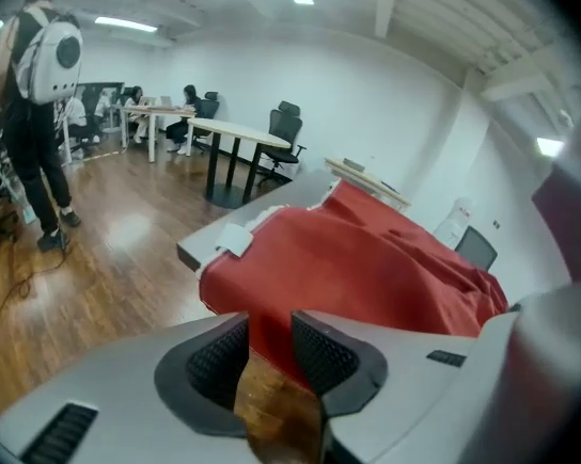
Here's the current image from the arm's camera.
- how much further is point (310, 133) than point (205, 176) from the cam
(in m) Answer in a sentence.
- I'd say 0.40 m.
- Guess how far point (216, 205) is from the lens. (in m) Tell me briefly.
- Looks like 1.48 m.
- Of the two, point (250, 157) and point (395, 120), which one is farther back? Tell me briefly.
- Point (250, 157), by depth.
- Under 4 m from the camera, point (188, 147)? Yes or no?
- yes
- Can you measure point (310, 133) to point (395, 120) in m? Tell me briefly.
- approx 1.27 m
